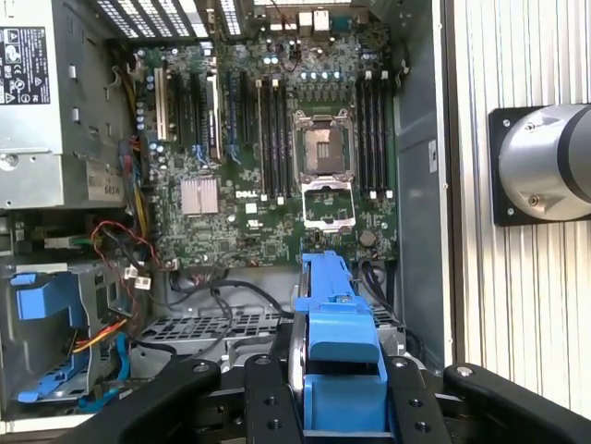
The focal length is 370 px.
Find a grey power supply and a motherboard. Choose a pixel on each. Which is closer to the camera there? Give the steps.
Grey power supply: at (36, 102), depth ≈ 30.6 cm
Motherboard: at (278, 138), depth ≈ 46.0 cm
Depths: 30.6 < 46.0
Closer: grey power supply
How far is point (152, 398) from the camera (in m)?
0.095
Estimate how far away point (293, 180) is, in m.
0.463
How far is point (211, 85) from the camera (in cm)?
39.0
